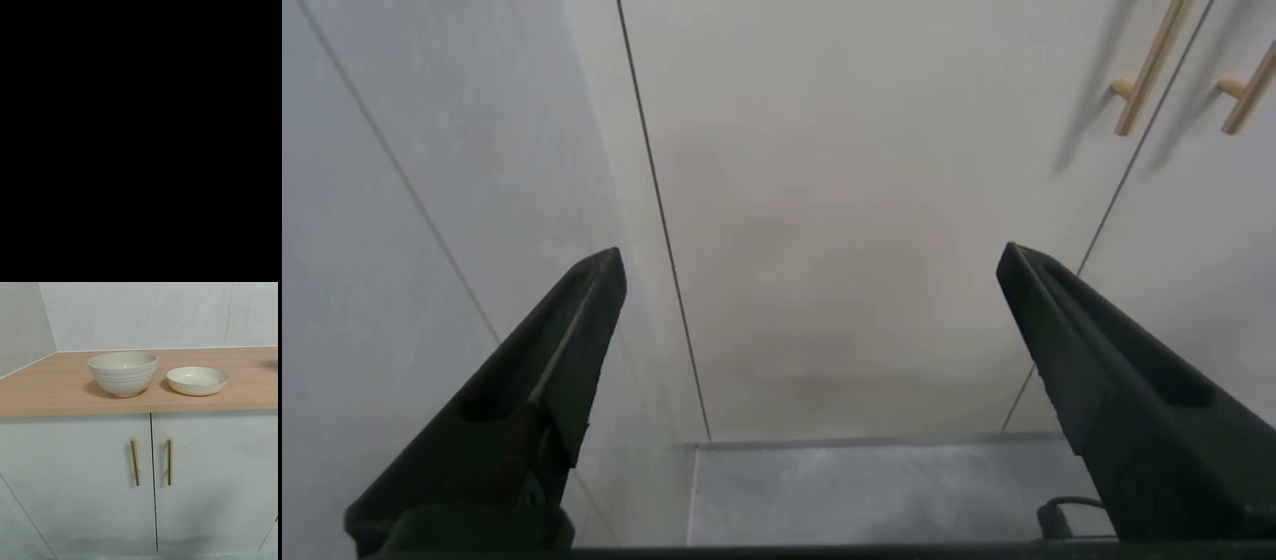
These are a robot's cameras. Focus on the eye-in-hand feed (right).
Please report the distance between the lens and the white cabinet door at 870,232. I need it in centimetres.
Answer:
Roughly 52.2 centimetres.
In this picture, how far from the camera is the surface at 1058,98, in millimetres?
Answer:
430 millimetres, roughly.
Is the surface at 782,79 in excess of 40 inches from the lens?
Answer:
nope
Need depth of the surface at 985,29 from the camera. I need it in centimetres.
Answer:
That's 39.3 centimetres.
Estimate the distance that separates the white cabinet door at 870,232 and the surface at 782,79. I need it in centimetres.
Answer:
It's about 18.0 centimetres.
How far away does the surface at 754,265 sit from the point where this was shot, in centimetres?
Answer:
It's about 55.0 centimetres away.
